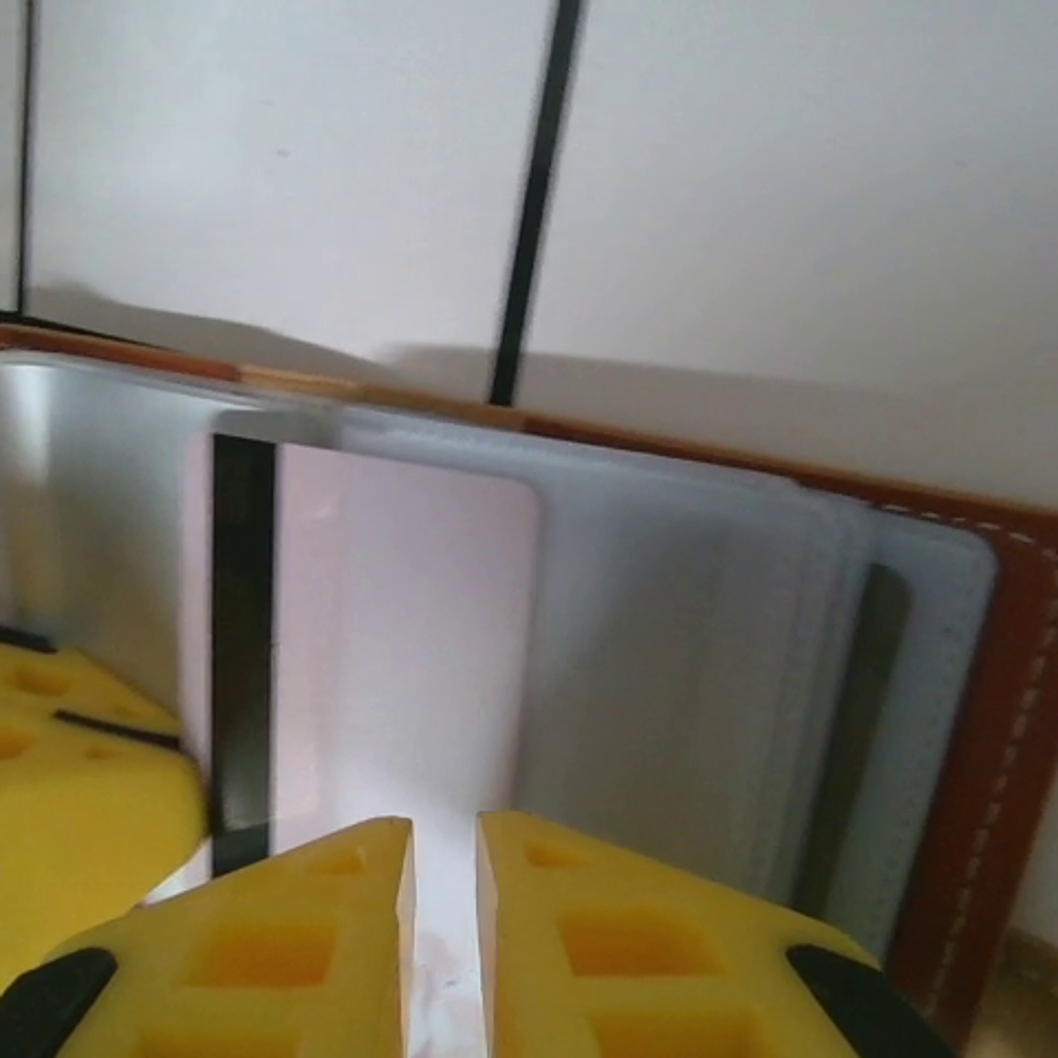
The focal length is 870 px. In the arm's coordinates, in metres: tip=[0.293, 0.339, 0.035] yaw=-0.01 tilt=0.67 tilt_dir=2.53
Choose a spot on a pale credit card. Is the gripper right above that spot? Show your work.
Pale credit card: at (404, 642)
Where the gripper would land: (506, 814)
Error right in the picture ≈ -0.013 m
Error up in the picture ≈ 0.021 m
Picture right, in the arm's axes = (cos(yaw), sin(yaw)) = (cos(-0.01), sin(-0.01)) = (1.000, -0.010)
Picture up, in the arm's axes = (-sin(yaw), cos(yaw)) = (0.010, 1.000)
Move = error right * picture right + error up * picture up = -0.013 * (1.000, -0.010) + 0.021 * (0.010, 1.000) = (-0.013, 0.021) m
New position = tip + move = (0.293, 0.339) + (-0.013, 0.021) = (0.280, 0.360) m
Length of the move = sqrt((-0.013)^2 + 0.021^2) = 0.025 m
Lined up (within 0.02 m)? 0.025 >= 0.02, so no
